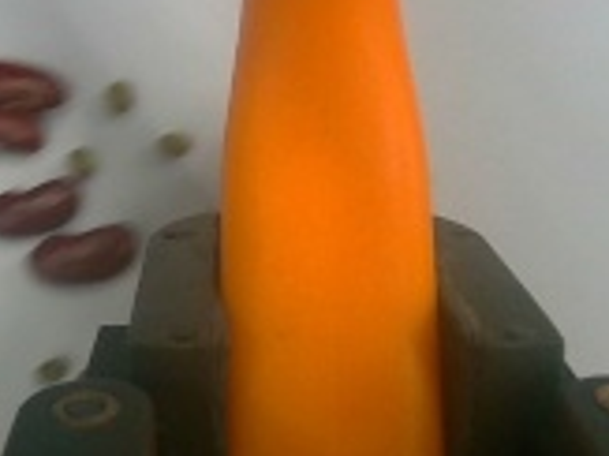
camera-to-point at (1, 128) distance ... 5.3 inches
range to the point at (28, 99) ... 5.4 inches
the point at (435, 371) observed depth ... 3.2 inches
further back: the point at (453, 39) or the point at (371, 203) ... The point at (453, 39)
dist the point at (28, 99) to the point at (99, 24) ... 0.8 inches
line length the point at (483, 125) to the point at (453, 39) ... 0.7 inches
